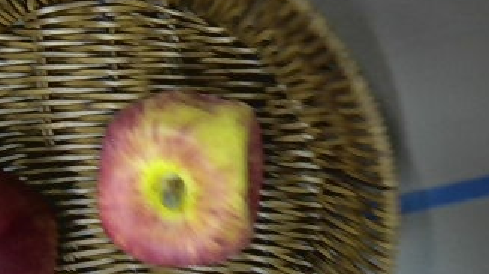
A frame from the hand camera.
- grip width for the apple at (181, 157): 60mm
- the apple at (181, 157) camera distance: 258mm
